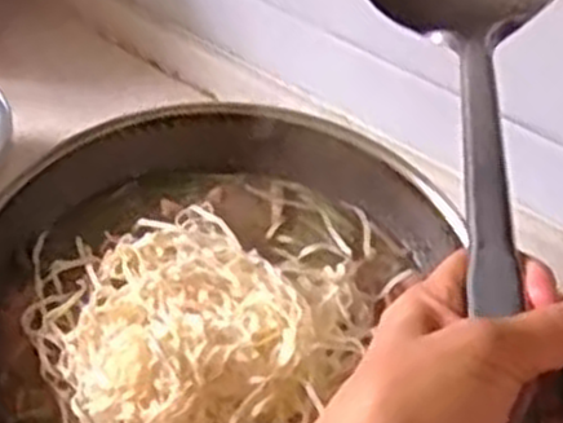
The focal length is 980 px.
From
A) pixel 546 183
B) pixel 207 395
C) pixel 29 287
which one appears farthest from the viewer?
pixel 546 183

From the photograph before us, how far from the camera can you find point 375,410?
0.30m

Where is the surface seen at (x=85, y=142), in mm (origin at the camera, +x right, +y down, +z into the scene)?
(-132, -46, 652)

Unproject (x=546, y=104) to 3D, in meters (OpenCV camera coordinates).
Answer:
(0.174, -0.071, 0.672)

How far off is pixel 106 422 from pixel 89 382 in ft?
0.08

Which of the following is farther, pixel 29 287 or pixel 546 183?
pixel 546 183

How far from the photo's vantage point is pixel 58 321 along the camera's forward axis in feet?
1.95

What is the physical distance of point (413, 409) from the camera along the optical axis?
0.998ft

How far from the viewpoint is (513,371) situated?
1.054 ft

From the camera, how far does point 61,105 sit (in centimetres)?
88.8

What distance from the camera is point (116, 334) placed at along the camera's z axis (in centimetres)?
56.8

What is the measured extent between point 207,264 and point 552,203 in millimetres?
258

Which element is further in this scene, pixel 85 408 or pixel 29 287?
pixel 29 287

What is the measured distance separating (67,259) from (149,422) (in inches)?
5.86

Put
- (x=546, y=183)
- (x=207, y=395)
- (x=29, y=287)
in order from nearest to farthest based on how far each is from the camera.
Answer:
(x=207, y=395)
(x=29, y=287)
(x=546, y=183)

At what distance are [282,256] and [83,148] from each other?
0.15m

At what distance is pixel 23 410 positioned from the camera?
552mm

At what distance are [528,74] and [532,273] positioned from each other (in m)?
0.33

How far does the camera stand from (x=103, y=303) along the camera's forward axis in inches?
23.50

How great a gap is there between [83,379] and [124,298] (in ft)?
0.22

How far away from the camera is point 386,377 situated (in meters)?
0.31

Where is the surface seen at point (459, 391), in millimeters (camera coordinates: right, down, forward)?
(53, 55, 310)
